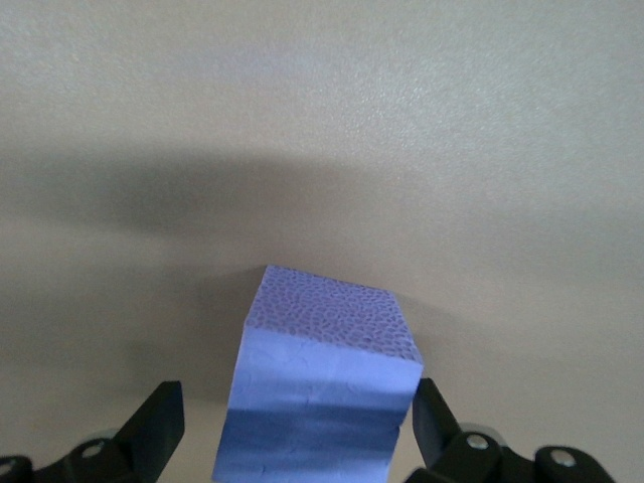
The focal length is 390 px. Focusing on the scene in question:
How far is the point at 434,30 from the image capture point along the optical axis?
0.150m

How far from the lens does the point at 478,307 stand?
179mm

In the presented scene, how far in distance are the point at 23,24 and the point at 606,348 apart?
0.286 m

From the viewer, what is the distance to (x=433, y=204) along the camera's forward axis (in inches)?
6.57

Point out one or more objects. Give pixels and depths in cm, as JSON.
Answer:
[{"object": "purple cube", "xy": [322, 392], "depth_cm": 12.2}]

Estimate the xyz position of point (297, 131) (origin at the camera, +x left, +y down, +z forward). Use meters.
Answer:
(0.011, -0.046, 0.159)

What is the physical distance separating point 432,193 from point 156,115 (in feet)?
0.389

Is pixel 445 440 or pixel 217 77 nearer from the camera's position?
pixel 445 440

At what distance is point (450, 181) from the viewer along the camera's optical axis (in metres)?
0.164

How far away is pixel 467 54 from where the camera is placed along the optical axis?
152mm

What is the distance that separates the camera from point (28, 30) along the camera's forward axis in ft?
0.493

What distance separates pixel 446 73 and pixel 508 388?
149 millimetres

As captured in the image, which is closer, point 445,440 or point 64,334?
point 445,440

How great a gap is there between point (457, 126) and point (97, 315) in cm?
18.1

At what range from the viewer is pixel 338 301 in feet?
0.505

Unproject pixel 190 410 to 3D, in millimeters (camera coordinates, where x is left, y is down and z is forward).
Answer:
(66, 83, 192)

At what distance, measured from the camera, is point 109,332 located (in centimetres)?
18.2
